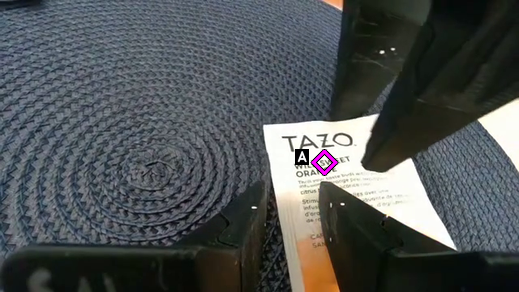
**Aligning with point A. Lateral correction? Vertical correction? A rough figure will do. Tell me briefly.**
Move 0.02 m right and 0.01 m up.

